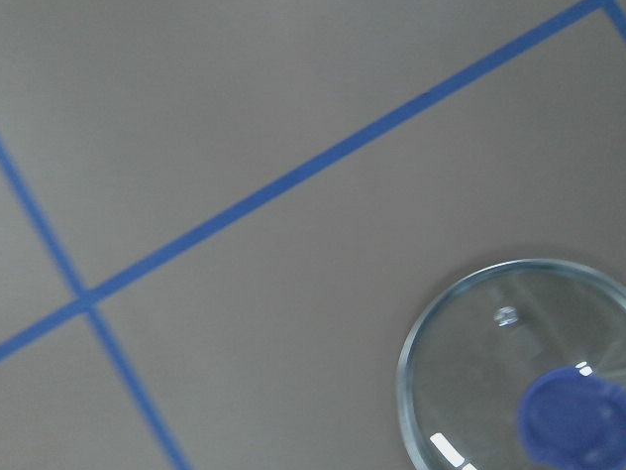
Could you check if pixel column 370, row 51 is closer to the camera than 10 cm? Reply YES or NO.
NO

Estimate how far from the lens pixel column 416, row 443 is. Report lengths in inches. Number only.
11.9

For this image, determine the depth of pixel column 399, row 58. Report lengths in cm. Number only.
31.1

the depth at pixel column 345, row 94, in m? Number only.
0.311

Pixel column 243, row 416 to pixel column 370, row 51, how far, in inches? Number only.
10.3

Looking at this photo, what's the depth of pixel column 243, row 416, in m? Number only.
0.307

